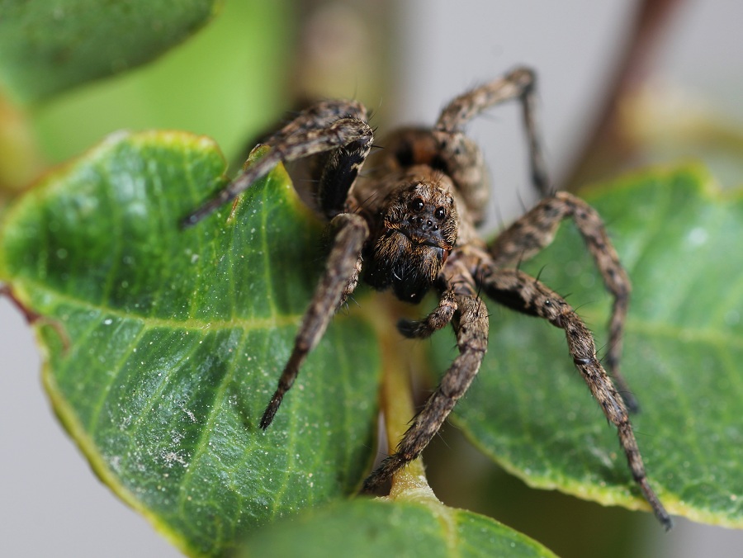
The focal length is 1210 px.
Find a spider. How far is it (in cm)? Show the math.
Location: (441, 249)
Edges: (295, 117), (669, 517)
Size in pixels = sqrt((669 - 295)**2 + (517 - 117)**2) = 548 px
Physical size ~ 3.7 cm
Distance = focal length * physical size / size in pixels = 1210 * 3.7 / 548 = 8.2 cm
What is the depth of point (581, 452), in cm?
7.3
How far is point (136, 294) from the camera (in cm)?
6.3
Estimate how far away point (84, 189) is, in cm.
6.1
